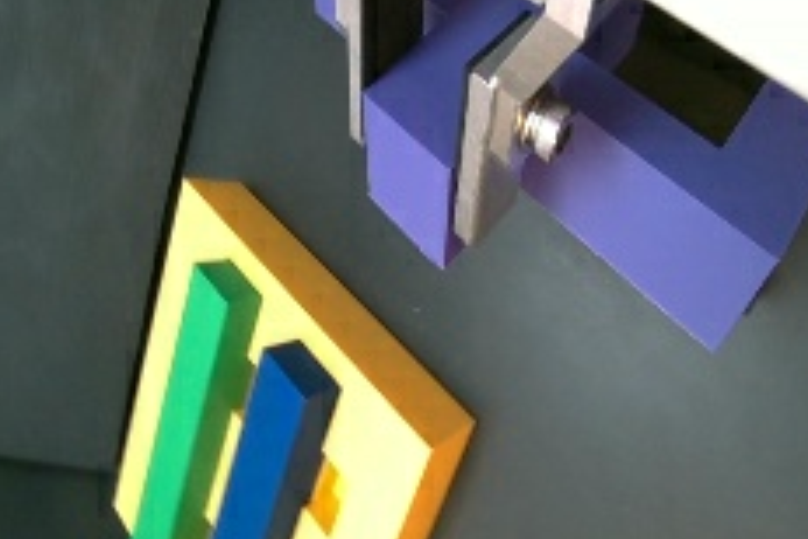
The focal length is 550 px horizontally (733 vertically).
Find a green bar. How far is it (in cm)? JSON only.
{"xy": [211, 369], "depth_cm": 33.3}
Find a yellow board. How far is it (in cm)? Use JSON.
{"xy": [393, 446], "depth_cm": 28.9}
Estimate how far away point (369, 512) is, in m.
0.300
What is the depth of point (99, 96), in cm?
43.5
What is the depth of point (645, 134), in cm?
14.1
